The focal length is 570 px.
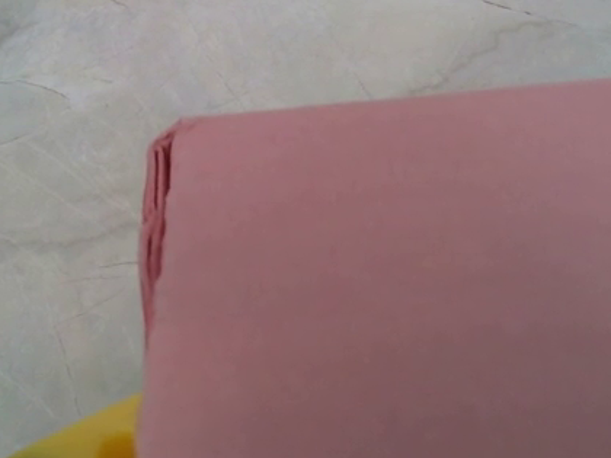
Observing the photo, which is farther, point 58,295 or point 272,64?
point 272,64

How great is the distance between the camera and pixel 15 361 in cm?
15.0

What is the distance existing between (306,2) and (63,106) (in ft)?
0.334

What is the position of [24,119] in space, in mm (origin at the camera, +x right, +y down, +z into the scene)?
(-105, -40, 200)

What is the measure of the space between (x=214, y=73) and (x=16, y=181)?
0.259ft

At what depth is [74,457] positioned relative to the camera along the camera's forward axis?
62mm

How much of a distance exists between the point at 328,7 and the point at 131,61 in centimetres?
7.8

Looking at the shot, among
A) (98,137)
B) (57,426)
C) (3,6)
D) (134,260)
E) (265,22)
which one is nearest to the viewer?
(57,426)

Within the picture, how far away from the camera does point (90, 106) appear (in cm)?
19.9

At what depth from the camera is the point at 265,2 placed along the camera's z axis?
22.2cm

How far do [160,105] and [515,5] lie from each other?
131 millimetres

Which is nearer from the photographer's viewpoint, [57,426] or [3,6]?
[57,426]

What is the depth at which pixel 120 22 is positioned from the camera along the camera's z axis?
22.5 centimetres

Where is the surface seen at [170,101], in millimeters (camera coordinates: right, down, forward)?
(-48, -46, 197)

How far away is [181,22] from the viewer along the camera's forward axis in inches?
8.68

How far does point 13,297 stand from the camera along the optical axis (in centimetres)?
16.1

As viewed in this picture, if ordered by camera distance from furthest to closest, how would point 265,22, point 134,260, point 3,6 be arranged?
point 3,6
point 265,22
point 134,260

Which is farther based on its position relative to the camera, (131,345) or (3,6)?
(3,6)

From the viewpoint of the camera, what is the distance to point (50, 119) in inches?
7.80

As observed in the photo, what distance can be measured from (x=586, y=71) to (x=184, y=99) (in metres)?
0.132

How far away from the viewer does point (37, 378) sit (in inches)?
5.79

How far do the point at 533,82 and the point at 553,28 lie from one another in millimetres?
27

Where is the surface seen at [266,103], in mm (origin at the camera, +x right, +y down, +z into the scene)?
(-13, -43, 192)
